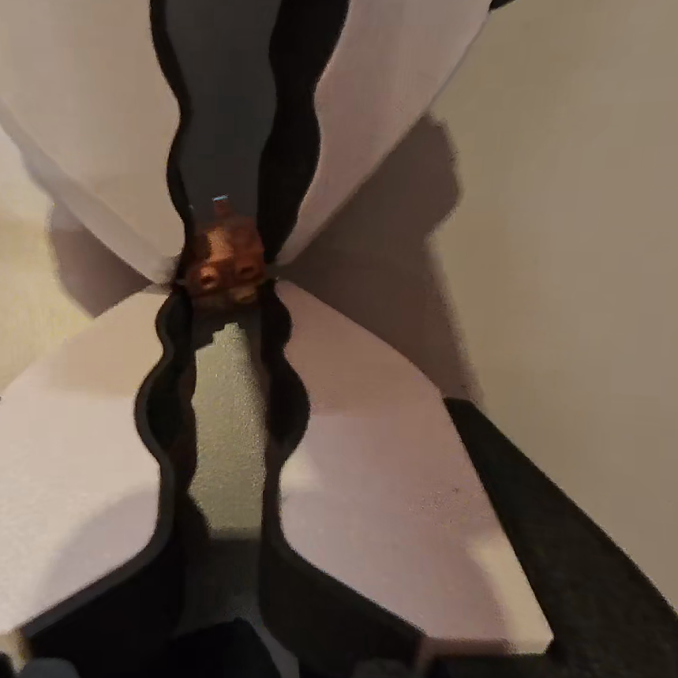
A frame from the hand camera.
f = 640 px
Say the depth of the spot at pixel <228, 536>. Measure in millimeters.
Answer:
Roughly 137 millimeters
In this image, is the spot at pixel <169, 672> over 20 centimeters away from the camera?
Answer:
No
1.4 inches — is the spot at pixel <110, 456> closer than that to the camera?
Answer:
No
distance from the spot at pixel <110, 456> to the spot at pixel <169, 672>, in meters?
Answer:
Roughly 0.07 meters
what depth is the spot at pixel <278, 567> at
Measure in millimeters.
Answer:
Roughly 71 millimeters
